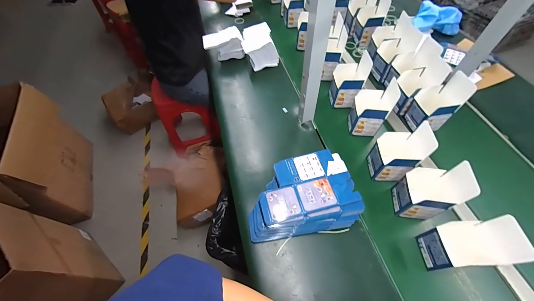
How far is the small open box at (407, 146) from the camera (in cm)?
60.6
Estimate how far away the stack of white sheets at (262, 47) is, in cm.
94.5
